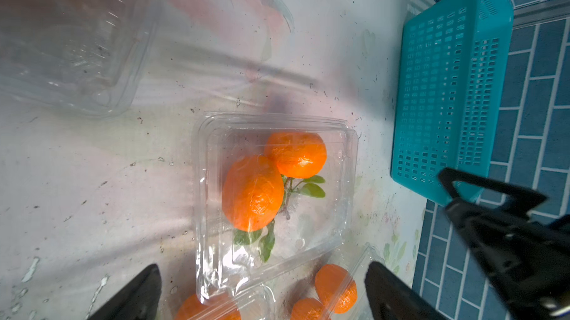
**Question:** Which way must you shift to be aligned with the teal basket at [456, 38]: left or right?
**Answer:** Right.

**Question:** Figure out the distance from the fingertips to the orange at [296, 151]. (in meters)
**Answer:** 0.119 meters.

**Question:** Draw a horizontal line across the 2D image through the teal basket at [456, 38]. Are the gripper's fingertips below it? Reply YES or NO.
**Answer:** YES.

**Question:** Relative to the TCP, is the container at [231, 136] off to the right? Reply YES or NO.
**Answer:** NO.

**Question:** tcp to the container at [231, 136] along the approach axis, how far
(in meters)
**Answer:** 0.134 meters.

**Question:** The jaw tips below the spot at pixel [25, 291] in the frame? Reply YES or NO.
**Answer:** NO.

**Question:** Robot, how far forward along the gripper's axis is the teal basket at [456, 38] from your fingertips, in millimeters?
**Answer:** 288 millimeters.

